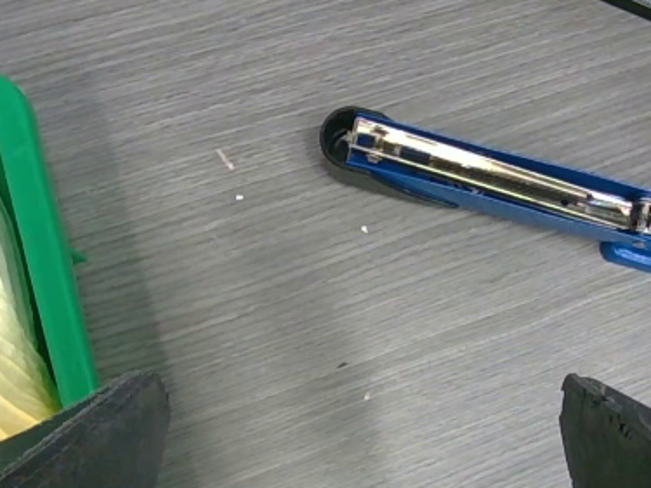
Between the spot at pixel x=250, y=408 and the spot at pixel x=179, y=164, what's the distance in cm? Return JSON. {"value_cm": 10.8}
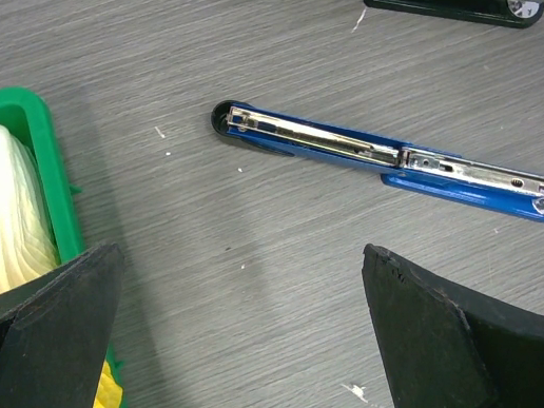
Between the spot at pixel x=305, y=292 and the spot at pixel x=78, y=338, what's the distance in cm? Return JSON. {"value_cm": 22.0}
